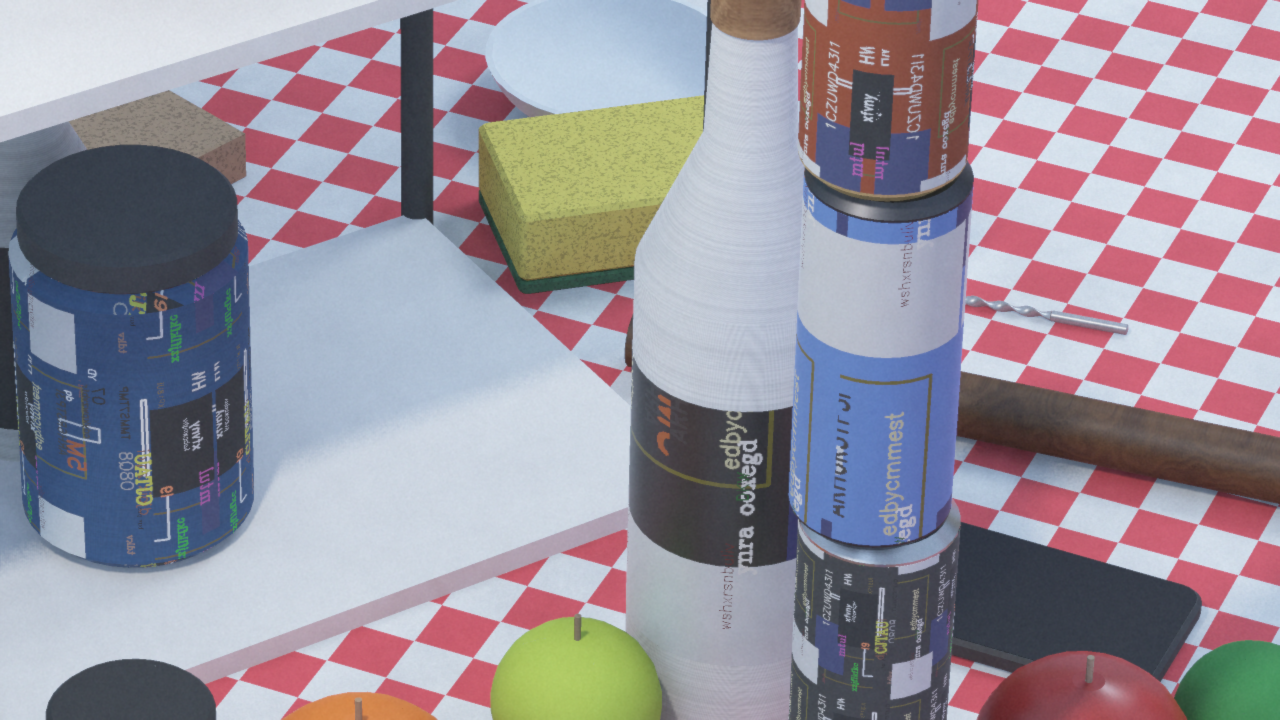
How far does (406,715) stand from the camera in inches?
70.31

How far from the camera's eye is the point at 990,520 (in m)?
2.004

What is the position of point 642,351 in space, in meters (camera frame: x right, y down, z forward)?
(0.001, -0.003, 1.814)

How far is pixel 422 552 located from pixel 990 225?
0.331m

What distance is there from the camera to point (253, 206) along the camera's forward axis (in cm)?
217.0

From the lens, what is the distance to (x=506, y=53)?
223.6 cm

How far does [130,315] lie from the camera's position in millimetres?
1880

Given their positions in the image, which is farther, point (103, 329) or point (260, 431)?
point (260, 431)

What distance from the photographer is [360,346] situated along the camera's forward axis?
6.799ft

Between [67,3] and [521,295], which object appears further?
[521,295]

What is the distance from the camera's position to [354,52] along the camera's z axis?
2.271m

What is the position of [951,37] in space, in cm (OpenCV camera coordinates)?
(9.4, -9.8, 159.9)

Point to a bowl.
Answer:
[598, 54]

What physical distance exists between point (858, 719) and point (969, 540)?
247mm

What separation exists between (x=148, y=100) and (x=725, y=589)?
1.509ft

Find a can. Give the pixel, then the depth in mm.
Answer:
[878,362], 1659 mm

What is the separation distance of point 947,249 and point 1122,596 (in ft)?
1.128

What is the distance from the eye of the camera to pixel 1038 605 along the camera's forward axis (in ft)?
6.391

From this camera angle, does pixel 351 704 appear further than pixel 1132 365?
No
